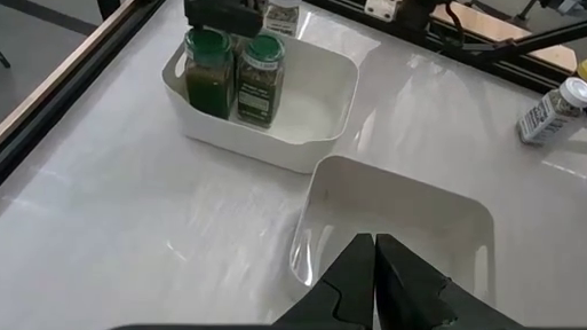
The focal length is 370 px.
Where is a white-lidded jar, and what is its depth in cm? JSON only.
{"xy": [277, 2], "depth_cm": 44.2}
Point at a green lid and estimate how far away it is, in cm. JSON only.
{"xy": [264, 50], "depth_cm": 37.5}
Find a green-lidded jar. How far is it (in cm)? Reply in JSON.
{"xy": [208, 64], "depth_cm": 36.2}
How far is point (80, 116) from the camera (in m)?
0.41
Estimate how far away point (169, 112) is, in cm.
44.3
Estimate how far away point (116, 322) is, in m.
0.32
